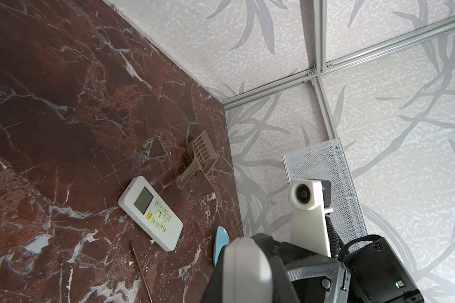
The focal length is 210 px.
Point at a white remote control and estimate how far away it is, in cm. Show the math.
Location: (143, 204)
Edges: (141, 227), (165, 202)
Apparent span = √((165 - 141)² + (227 - 202)²) = 35 px
Real span ≈ 5.4 cm
Depth = focal length × real span / apparent span = 210 × 5.4 / 35 = 32.4 cm
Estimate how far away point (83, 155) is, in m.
0.281
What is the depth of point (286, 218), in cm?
74.3
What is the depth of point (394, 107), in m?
0.696
